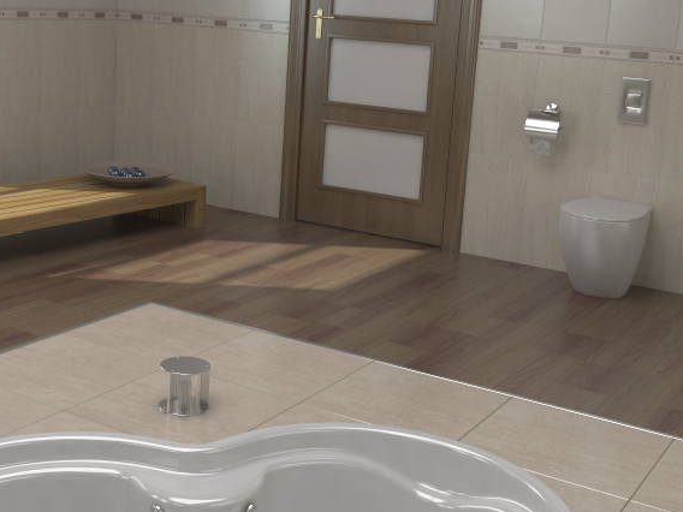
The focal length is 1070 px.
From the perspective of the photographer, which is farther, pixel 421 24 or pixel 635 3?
pixel 421 24

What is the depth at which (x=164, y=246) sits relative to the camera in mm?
5066

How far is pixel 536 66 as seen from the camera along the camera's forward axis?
4.99m

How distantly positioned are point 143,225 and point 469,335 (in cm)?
211

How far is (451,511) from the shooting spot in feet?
9.85

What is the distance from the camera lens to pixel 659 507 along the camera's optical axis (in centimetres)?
280

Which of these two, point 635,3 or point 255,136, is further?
point 255,136

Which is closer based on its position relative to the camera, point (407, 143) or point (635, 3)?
point (635, 3)

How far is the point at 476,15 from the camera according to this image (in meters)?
5.07

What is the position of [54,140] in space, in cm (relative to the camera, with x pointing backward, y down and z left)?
(-591, -65, 162)

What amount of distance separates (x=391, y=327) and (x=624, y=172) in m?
1.49

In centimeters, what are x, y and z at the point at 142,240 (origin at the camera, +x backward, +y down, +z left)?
(-515, -7, 97)

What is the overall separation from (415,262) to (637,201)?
1044 mm

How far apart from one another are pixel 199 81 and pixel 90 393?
3065mm

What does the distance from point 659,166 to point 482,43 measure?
100 centimetres

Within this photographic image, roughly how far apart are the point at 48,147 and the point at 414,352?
2952mm

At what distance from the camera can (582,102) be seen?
492cm

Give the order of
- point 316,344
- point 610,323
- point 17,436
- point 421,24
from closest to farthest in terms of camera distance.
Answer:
point 17,436 < point 316,344 < point 610,323 < point 421,24

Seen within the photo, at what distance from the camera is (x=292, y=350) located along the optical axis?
3761 mm

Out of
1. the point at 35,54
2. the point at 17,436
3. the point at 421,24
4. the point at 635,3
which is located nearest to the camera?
the point at 17,436

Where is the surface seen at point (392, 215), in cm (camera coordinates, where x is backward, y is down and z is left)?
(-553, -21, -26)

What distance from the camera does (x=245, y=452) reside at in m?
2.96

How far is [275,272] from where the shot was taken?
4760 mm
